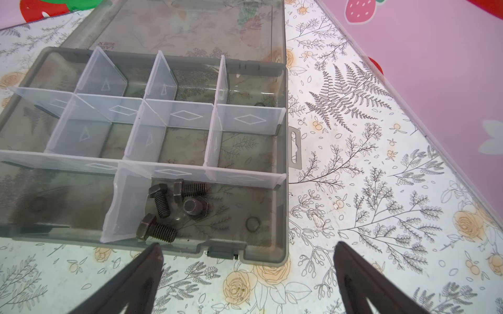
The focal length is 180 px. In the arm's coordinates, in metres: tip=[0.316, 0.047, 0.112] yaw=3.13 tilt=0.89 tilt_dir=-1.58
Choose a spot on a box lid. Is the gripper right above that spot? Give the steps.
Box lid: at (190, 27)
Where the gripper would land: (250, 247)
Error right in the image ≈ -0.105 m
Error up in the image ≈ 0.313 m
Image right, in the arm's axes = (cos(yaw), sin(yaw)) = (cos(3.13), sin(3.13)) = (-1.000, 0.012)
Image up, in the arm's axes = (-sin(yaw), cos(yaw)) = (-0.012, -1.000)
Move = error right · image right + error up · image up = -0.105 · (-1.000, 0.012) + 0.313 · (-0.012, -1.000) = (0.101, -0.314) m
New position = tip + move = (0.316, 0.047) + (0.101, -0.314) = (0.417, -0.267) m
Length of the move = √(0.101² + (-0.314)²) = 0.330 m
Lined up (within 0.02 m)? 0.330 ≥ 0.02, so no
